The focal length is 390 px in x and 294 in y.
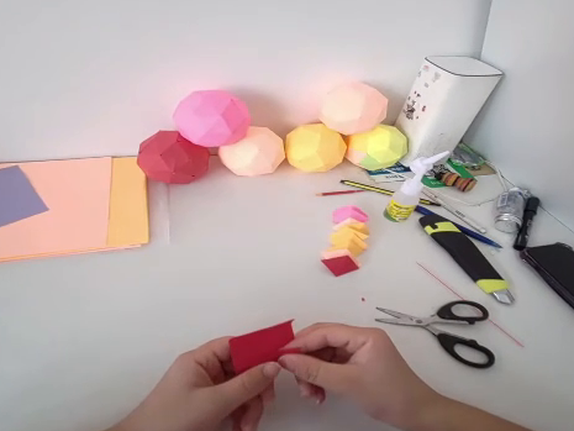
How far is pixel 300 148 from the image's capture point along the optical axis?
556 mm

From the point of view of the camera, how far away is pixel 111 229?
47.3cm

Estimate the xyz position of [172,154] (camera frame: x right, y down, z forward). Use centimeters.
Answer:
(-14.4, -10.1, 48.6)

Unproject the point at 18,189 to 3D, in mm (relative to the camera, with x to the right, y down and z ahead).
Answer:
(-347, -45, 507)

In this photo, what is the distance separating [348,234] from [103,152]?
0.39m

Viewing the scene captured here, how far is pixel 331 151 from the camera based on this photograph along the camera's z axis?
555mm

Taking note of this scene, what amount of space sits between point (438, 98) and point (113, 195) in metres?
0.47

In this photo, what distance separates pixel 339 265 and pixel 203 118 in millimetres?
275

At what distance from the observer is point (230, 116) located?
0.45 m

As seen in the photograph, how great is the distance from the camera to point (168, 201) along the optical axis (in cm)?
52.1

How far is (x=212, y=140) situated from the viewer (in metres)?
0.47

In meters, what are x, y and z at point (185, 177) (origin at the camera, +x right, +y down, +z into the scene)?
(-0.134, -0.067, 0.512)

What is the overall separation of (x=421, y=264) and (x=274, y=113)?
0.33 m

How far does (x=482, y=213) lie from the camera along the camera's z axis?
22.18 inches

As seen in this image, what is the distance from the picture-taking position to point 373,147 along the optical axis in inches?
22.12

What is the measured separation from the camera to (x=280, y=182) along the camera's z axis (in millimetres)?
568

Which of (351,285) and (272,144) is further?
(272,144)

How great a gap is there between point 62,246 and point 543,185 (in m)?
0.65

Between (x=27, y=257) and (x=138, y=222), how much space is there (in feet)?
0.40
